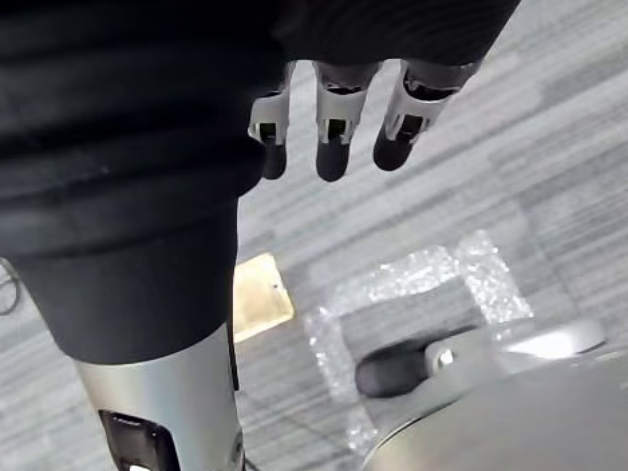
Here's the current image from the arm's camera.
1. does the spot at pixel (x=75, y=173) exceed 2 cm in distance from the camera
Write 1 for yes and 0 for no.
1
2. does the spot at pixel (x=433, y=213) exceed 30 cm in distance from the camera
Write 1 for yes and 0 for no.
1
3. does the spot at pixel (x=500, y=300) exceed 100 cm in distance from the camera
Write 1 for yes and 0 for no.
0
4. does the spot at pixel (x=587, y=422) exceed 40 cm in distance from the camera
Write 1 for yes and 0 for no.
0
